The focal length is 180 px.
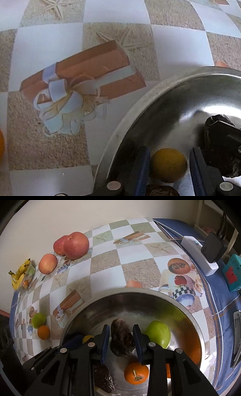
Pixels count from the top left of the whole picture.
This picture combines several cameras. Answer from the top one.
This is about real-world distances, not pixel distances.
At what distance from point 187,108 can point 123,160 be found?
71 millimetres

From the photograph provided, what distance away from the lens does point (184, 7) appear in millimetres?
195

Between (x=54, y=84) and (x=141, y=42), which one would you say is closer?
(x=54, y=84)

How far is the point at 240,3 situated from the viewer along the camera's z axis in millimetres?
257

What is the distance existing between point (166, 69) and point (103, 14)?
85 mm

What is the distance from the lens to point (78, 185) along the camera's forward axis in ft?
0.387

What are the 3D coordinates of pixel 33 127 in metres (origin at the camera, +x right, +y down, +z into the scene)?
(-0.069, 0.021, 0.128)

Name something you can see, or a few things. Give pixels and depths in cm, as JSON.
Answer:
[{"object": "small yellow fruit", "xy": [168, 165], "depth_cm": 11.1}]

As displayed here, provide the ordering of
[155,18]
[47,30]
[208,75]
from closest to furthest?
[208,75]
[47,30]
[155,18]

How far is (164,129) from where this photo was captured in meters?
0.136

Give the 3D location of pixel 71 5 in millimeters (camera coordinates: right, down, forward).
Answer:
(-56, -95, 170)

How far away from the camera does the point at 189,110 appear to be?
0.470 ft

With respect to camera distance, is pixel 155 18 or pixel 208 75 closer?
pixel 208 75

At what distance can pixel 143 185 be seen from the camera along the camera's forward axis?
0.285 feet

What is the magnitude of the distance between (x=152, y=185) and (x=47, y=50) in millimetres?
134

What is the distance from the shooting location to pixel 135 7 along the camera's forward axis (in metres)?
0.181

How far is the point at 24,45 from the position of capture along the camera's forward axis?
0.145 metres
